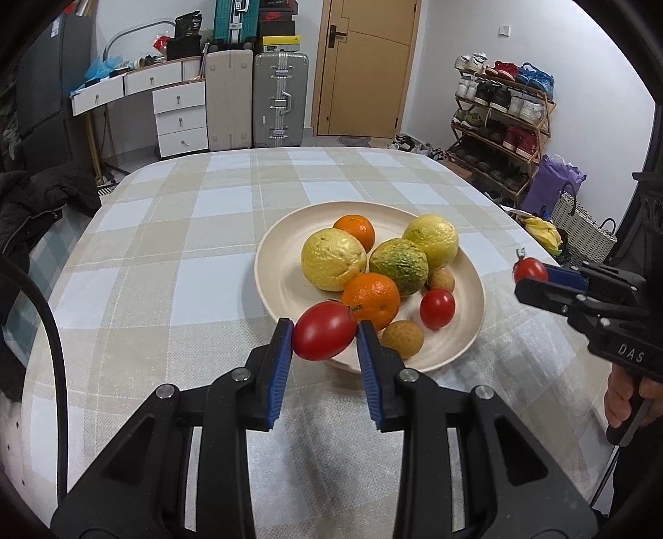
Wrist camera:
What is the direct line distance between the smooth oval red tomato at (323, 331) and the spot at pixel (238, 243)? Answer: Approx. 16.5 cm
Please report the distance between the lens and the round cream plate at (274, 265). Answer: Approx. 20.6 cm
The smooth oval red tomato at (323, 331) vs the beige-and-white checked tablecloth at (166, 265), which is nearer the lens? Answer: The smooth oval red tomato
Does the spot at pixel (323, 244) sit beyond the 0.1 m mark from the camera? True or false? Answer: True
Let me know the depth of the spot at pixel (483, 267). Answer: Approx. 26.0 cm
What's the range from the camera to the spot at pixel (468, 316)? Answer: Approx. 18.9 cm
